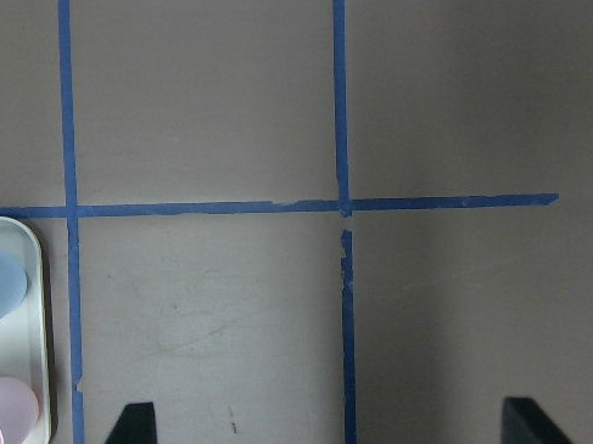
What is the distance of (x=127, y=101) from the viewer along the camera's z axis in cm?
48.8

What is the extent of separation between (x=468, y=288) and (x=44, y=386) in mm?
379

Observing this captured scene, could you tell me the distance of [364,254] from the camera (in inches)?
19.53

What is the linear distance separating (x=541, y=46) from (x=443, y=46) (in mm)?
84

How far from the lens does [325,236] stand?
49.5cm

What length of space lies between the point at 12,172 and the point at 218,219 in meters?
0.19

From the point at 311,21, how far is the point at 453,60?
0.13 metres

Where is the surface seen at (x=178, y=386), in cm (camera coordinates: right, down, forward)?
(-10.4, 14.5, 49.9)

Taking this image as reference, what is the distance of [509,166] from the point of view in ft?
1.62

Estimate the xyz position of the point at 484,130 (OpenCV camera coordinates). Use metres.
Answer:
(0.162, -0.079, 0.493)

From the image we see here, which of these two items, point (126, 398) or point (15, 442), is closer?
point (15, 442)

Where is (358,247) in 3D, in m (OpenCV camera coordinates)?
(0.054, 0.022, 0.496)

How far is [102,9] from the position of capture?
48.4cm

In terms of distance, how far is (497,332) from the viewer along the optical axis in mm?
500

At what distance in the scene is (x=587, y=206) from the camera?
496 mm

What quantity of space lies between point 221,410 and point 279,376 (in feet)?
0.20

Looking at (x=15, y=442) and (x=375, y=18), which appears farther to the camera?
(x=375, y=18)

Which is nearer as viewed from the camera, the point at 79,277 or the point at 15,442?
the point at 15,442

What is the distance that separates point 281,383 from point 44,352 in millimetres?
208

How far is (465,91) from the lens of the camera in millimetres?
491

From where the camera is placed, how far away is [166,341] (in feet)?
1.63
